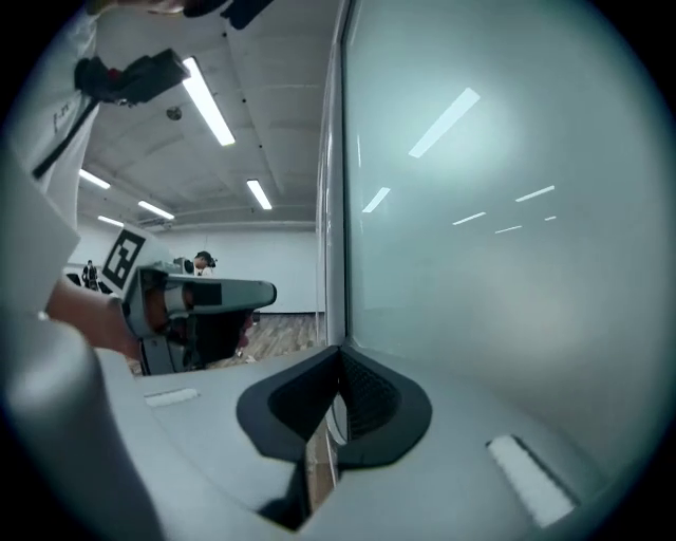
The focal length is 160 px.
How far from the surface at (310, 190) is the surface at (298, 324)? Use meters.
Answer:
It's about 3.301 meters.
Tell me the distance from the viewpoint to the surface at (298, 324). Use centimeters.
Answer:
Around 340.1 centimeters.
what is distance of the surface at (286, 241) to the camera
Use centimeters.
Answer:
423.8 centimeters or so.
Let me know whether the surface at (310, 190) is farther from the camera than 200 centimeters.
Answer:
yes
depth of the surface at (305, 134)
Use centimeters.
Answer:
Looks like 237.0 centimeters.
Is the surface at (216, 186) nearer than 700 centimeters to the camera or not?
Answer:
yes
